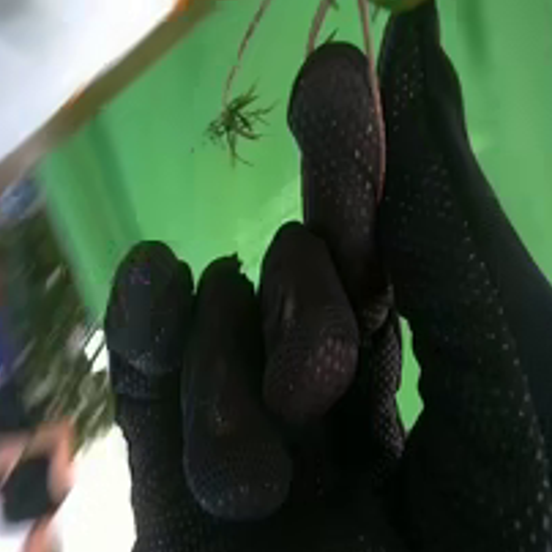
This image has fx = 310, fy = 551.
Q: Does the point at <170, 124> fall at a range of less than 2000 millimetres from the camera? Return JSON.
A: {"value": true}
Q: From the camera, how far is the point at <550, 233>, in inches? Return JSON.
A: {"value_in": 46.1}
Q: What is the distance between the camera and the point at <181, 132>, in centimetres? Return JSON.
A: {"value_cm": 120.0}
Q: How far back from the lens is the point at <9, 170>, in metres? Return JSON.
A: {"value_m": 0.378}
